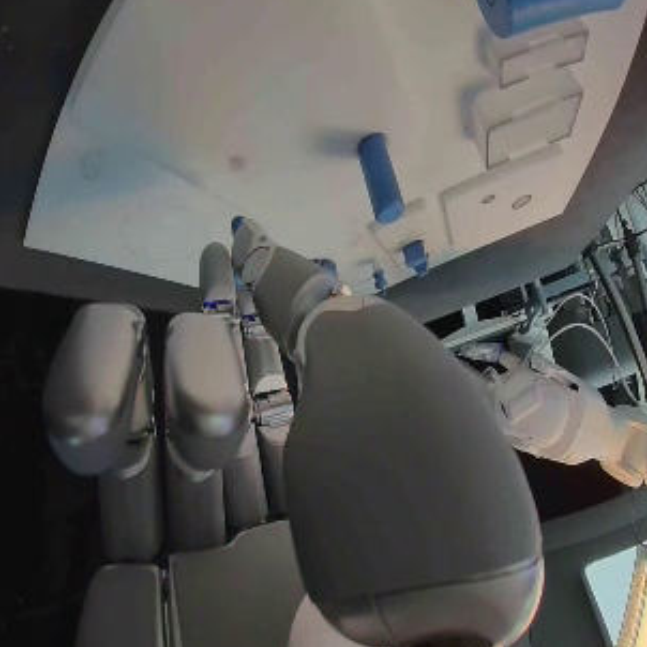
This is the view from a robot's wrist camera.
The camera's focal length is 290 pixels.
For this image, is the point at (230, 129) less than 32cm away from the camera? Answer yes or no. Yes.
How far away from the viewer does the point at (183, 116) sit? Around 11.6cm.
From the camera, how far is the point at (191, 46)? Around 8.9cm.
What depth would a depth sensor at the camera report for the point at (459, 48)? Around 11.2cm.
How much distance separates the camera from the point at (251, 65)? Around 10.6cm.
